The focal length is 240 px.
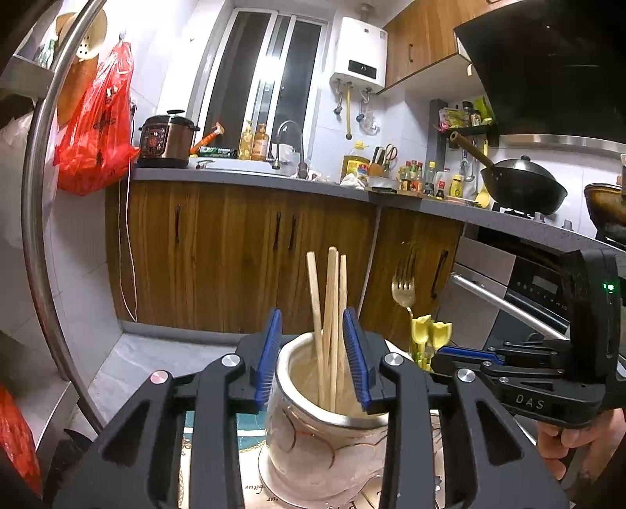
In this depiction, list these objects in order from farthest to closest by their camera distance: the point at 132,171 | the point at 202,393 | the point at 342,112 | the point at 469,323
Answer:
1. the point at 342,112
2. the point at 132,171
3. the point at 469,323
4. the point at 202,393

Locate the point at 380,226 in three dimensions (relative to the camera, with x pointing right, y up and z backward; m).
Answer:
(0.309, 0.132, -1.020)

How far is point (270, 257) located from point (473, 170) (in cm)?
114.8

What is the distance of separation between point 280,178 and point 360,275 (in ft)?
1.85

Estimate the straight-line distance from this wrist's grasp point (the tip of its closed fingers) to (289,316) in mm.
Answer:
985

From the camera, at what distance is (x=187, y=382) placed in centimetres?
7.4

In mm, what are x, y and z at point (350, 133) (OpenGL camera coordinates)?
(266, 810, -1426)

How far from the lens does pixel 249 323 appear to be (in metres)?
1.05

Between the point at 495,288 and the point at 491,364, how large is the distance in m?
0.46

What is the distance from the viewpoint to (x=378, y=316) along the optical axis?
3.249 feet

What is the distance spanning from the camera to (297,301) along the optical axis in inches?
42.01

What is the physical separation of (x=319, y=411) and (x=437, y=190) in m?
1.38

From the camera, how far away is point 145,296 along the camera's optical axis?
891 mm

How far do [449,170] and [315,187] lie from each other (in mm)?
916

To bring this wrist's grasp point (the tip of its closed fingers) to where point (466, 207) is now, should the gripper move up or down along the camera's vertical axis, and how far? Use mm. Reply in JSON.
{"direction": "up", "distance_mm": 166}

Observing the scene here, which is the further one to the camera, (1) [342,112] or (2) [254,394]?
(1) [342,112]

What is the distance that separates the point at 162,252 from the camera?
861 mm

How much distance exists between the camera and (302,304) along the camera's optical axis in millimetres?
1080

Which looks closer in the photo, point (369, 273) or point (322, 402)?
point (322, 402)

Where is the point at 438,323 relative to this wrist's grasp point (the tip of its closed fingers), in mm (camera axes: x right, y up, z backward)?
(114, -24, -57)

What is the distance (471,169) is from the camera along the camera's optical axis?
1.03 m

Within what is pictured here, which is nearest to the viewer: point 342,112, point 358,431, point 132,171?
point 358,431

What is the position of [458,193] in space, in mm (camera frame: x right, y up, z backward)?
(826, 355, -1126)

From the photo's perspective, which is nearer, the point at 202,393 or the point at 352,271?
the point at 202,393

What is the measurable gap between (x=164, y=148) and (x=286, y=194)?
59.6 centimetres

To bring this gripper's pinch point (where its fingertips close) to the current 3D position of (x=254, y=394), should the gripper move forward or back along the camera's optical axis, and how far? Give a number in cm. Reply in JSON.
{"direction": "back", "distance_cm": 6.0}

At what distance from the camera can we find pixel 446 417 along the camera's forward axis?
62mm
